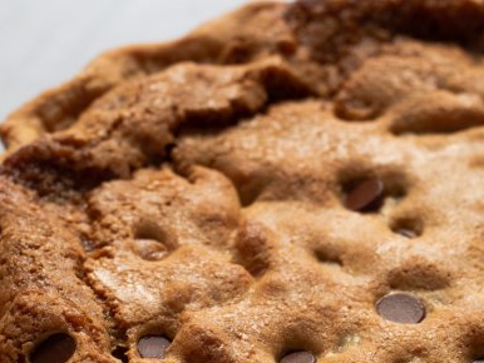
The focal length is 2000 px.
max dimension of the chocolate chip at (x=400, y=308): 1.1 centimeters
